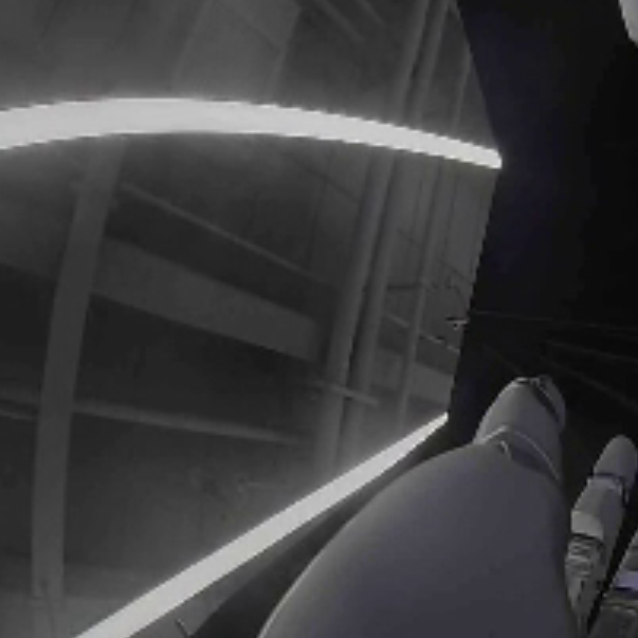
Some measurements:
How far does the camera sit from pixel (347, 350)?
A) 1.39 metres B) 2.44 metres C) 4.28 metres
B) 2.44 metres
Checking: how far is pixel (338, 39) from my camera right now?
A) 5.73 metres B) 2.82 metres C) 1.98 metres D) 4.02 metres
B) 2.82 metres
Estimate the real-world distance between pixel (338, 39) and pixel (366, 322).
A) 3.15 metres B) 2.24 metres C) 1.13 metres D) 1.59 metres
D) 1.59 metres
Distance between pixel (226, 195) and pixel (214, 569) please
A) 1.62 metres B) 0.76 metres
A) 1.62 metres
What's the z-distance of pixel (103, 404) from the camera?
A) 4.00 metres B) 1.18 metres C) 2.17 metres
C) 2.17 metres
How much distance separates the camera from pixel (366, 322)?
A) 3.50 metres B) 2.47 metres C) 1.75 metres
B) 2.47 metres
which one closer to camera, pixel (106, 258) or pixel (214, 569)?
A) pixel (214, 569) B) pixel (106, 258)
A) pixel (214, 569)
